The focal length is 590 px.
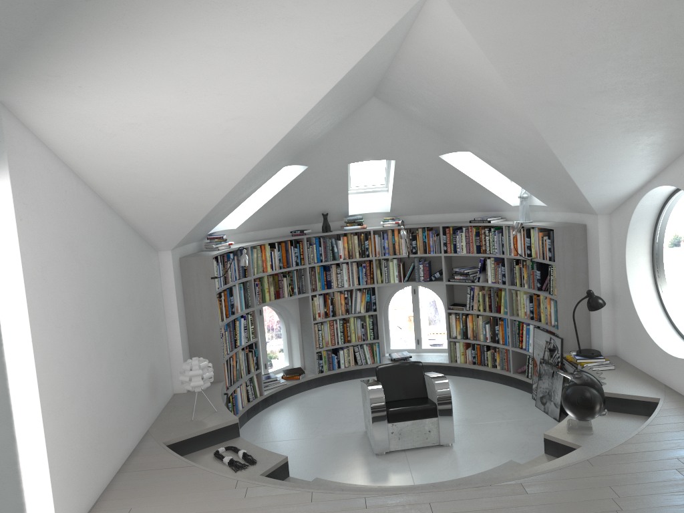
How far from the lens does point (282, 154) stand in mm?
4930

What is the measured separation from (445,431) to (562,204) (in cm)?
273

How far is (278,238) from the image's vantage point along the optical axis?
7.70m

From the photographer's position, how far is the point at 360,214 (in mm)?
8216

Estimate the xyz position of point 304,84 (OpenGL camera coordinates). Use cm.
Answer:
(-21, 87, -334)

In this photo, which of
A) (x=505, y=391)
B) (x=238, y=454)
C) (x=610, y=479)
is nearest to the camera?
(x=610, y=479)

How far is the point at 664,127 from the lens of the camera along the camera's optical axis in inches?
167

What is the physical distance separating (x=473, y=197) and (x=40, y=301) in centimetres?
535

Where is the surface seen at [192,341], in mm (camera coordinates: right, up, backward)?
(-1592, -1097, -6313)

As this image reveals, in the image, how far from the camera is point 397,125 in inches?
253

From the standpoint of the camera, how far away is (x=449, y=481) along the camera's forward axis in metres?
4.91

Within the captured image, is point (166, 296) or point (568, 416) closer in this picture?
point (568, 416)

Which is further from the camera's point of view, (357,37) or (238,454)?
(238,454)

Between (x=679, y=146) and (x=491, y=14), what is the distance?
2554 mm

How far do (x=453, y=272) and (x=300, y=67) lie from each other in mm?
5421

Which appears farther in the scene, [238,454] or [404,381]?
[404,381]

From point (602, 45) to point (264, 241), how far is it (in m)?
4.92

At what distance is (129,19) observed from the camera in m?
2.72

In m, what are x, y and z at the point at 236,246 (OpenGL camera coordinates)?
(-1.24, -0.10, -6.98)

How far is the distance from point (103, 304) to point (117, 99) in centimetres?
177

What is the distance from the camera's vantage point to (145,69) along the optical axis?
309cm

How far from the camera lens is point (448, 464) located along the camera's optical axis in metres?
5.56

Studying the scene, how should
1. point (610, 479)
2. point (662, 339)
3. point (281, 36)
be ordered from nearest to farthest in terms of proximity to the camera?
point (281, 36)
point (610, 479)
point (662, 339)
